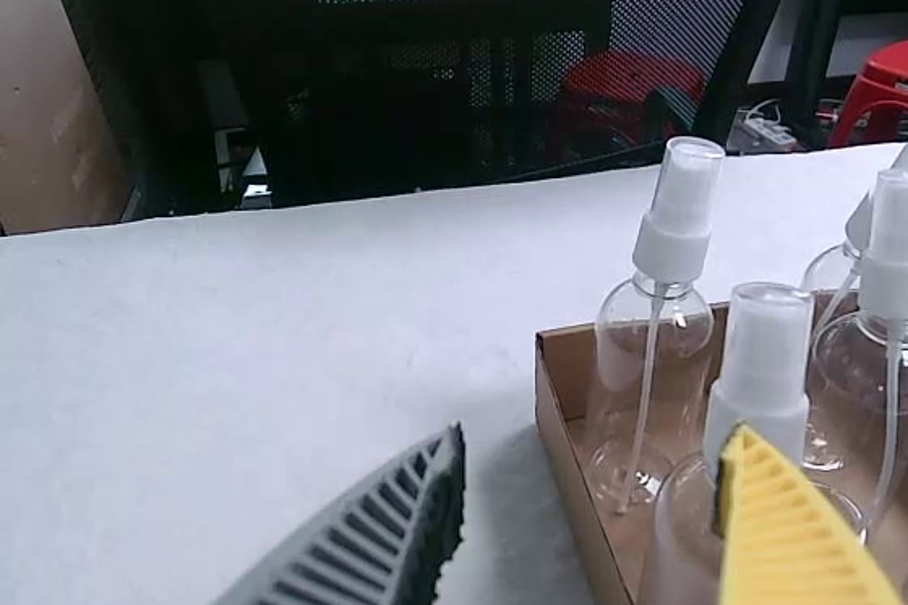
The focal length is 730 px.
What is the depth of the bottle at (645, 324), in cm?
26.3
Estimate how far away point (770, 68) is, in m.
2.323
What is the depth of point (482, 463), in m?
0.316
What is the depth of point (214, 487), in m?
0.311
